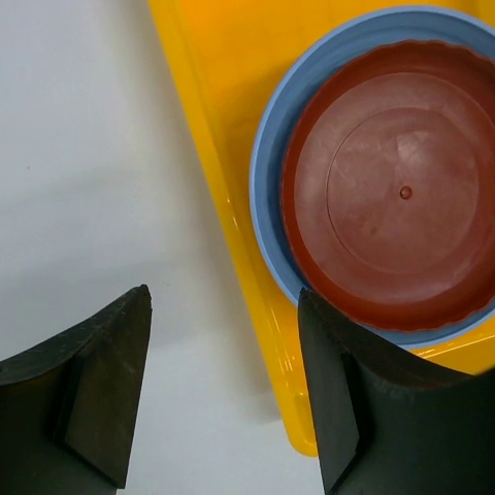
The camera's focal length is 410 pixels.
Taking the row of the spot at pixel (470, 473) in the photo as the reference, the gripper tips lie above it.
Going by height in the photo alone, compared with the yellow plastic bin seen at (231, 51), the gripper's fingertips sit lower.
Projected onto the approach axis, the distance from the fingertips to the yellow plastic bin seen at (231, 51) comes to 22.5cm.
